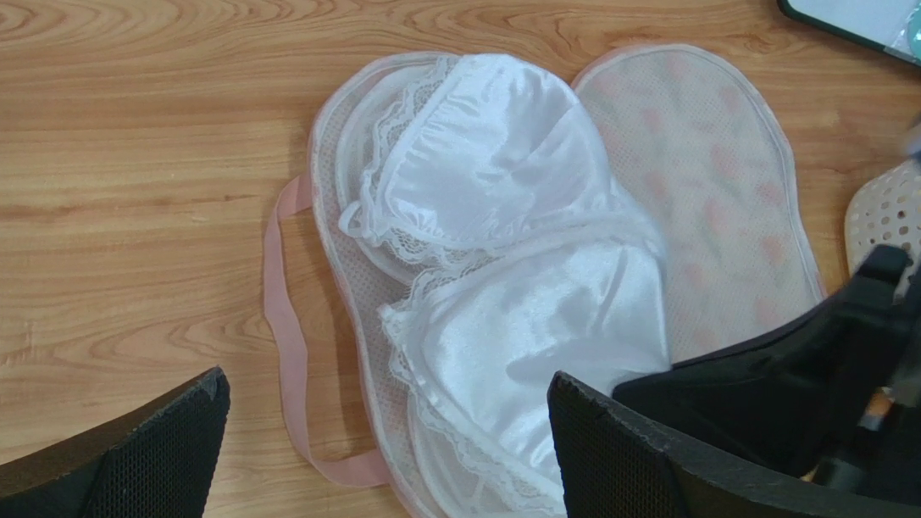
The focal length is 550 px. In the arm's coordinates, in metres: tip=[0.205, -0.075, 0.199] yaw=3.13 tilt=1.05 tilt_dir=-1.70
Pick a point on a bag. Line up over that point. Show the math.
Bag: pixel (705, 179)
Spot straight below the gripper: (326, 390)
Offset right in the image ≈ 0.282 m
Offset up in the image ≈ 0.161 m
Image right, in the arm's axes = (cos(yaw), sin(yaw)) = (cos(3.13), sin(3.13)) = (-1.000, 0.012)
Image up, in the arm's axes = (-sin(yaw), cos(yaw)) = (-0.012, -1.000)
Move = offset right × image right + offset up × image up = 0.282 × (-1.000, 0.012) + 0.161 × (-0.012, -1.000) = (-0.284, -0.158) m
Target = tip + move = (0.205, -0.075) + (-0.284, -0.158) = (-0.079, -0.233) m
Length of the move = √((-0.284)² + (-0.158)²) = 0.325 m
Lined up already (within 0.02 m)? 0.325 ≥ 0.02, so no
